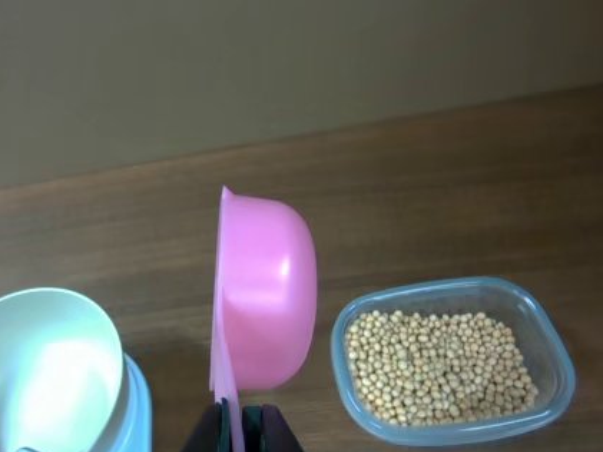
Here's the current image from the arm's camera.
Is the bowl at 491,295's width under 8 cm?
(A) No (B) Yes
A
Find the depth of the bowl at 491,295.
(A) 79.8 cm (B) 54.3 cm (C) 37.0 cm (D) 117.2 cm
C
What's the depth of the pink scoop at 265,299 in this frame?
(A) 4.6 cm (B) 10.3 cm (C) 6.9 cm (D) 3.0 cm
B
